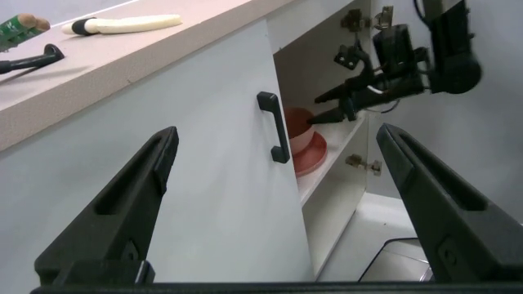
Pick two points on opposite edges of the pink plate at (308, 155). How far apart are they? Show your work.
True size ≈ 5.3 cm
Edge pixels: (302, 150), (319, 165)
Size in the image = √((319 - 302)² + (165 - 150)²) = 23 px
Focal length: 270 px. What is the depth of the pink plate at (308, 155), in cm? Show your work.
Distance from the camera = focal length × true size / size in the image = 270 × 5.3 / 23 = 62.2 cm
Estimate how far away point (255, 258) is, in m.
0.382
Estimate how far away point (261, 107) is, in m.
0.323
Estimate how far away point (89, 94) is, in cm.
16.5
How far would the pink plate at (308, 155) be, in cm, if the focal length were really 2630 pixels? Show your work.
Distance from the camera = focal length × true size / size in the image = 2630 × 5.3 / 23 = 606.0 cm
